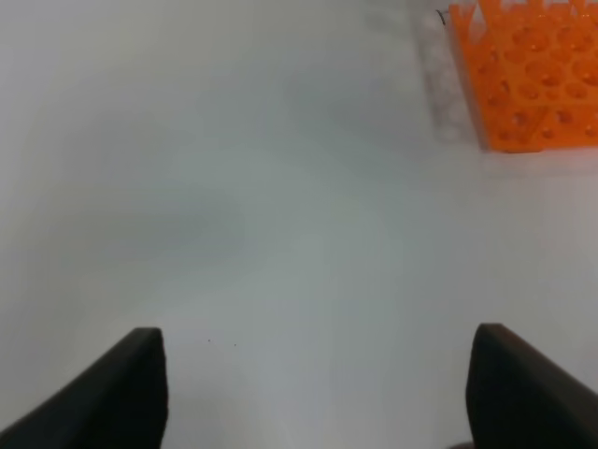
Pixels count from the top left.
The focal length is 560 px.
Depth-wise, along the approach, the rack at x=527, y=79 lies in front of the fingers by 12.5 inches.
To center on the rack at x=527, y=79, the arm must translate right.
